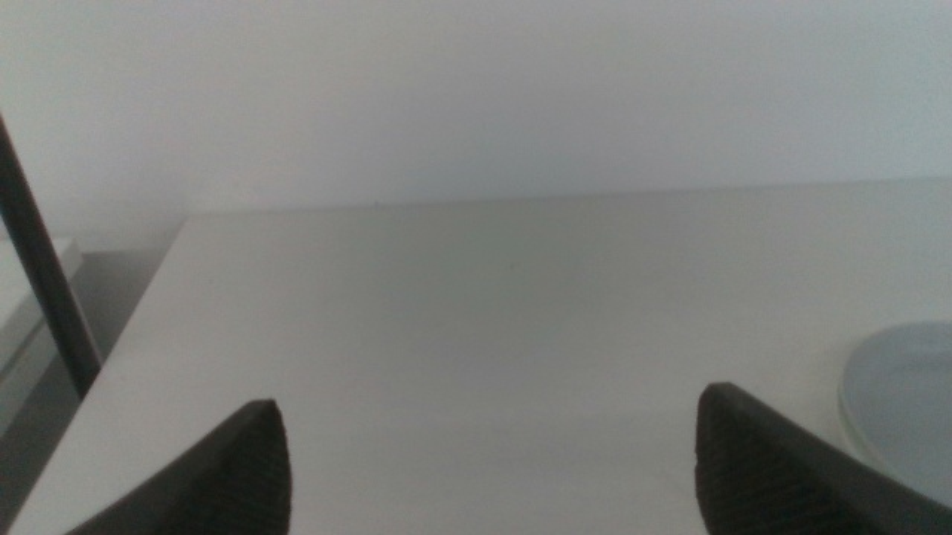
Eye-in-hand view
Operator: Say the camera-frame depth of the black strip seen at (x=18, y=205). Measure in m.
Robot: It's about 0.381 metres away.
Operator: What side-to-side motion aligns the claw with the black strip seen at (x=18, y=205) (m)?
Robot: From here, 0.262 metres to the left.
